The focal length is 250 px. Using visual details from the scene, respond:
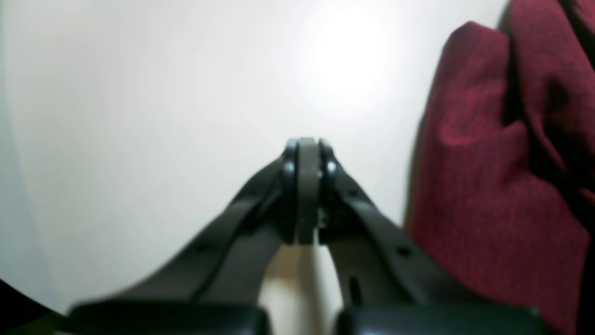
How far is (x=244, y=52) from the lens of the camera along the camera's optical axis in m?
0.137

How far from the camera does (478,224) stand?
114 mm

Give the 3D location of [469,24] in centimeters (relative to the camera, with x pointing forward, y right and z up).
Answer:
(12.5, 8.4, 7.3)

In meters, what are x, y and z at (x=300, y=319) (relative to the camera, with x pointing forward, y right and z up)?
(0.122, -0.001, -0.072)

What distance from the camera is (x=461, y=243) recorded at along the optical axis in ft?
0.375

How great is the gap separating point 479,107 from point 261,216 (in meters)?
0.120

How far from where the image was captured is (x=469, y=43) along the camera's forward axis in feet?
0.406

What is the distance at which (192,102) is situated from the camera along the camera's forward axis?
13.6 centimetres

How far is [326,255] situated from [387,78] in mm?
95

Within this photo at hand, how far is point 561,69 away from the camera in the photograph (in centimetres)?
11.7

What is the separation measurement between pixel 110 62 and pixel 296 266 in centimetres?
15.1

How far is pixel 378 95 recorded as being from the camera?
0.131m

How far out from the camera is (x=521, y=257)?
0.372 ft

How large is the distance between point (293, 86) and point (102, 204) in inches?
4.68
